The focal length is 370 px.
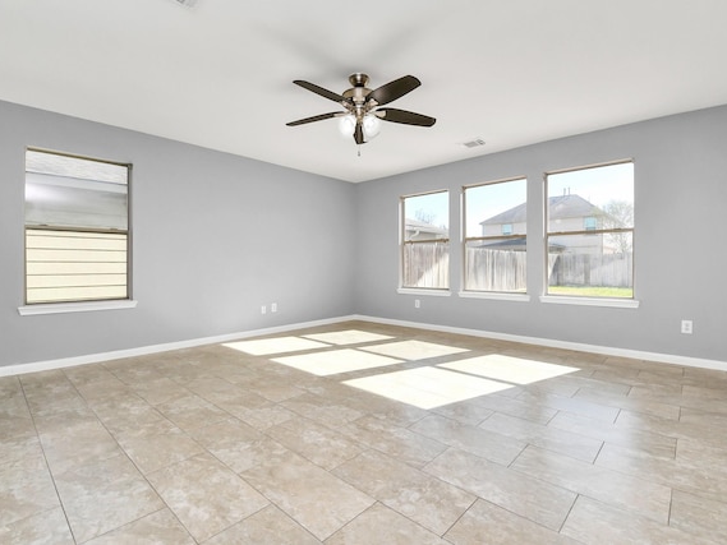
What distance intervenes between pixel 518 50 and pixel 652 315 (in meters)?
3.22

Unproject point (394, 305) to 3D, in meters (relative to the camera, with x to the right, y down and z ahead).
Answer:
(0.54, 0.59, 6.48)

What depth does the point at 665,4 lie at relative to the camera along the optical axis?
7.27 ft

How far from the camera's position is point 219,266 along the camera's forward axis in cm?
506

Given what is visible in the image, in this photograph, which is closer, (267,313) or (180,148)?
(180,148)

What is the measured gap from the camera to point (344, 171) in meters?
6.18

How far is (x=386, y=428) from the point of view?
2.42m

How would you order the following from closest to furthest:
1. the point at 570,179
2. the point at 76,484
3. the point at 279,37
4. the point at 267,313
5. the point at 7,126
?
the point at 76,484 < the point at 279,37 < the point at 7,126 < the point at 570,179 < the point at 267,313

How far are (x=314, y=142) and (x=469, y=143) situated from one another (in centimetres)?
198

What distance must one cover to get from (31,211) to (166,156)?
1488 millimetres

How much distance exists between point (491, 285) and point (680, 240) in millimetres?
2170

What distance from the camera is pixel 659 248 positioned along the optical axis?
13.1ft

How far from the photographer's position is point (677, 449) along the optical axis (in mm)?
2120

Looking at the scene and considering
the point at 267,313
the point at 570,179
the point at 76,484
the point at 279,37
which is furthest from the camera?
the point at 267,313

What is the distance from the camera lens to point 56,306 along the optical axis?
378cm

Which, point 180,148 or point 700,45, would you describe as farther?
point 180,148

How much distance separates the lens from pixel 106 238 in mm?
4209

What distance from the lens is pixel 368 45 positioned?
2.63 metres

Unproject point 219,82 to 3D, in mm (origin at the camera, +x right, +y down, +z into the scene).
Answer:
(-1239, -1631, 3158)

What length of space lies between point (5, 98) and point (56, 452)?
11.1ft

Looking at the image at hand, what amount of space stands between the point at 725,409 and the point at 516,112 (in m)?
3.06

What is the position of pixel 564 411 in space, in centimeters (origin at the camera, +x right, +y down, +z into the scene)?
(145, 101, 266)

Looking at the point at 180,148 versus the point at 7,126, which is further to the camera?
the point at 180,148
